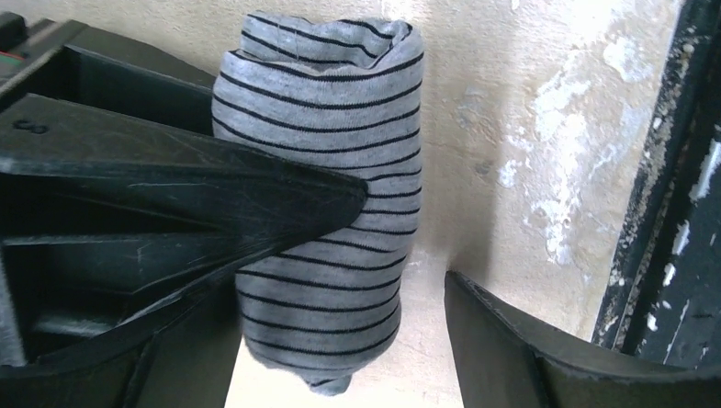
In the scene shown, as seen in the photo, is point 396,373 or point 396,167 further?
point 396,373

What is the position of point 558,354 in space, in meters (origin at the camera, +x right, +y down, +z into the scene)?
(0.037, 0.028, 0.072)

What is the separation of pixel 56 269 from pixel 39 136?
0.151 feet

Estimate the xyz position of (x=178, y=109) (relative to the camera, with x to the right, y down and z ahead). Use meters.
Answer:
(-0.052, -0.027, 0.114)

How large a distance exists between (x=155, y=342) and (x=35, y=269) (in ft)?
0.151

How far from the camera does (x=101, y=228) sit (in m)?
0.095

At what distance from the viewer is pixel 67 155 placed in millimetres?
78

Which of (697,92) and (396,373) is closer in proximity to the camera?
(697,92)

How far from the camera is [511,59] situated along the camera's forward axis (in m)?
0.117

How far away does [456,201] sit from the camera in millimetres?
138

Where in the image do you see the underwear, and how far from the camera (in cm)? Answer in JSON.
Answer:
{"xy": [329, 164], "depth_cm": 10.7}

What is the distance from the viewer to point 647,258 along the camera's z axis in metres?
0.133

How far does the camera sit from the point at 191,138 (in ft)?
0.320

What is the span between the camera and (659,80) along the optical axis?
11.2 centimetres

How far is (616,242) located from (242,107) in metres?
0.128

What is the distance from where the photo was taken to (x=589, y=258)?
0.452ft

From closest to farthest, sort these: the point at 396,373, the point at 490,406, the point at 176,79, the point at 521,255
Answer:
the point at 490,406
the point at 176,79
the point at 521,255
the point at 396,373

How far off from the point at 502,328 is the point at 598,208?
0.069 meters
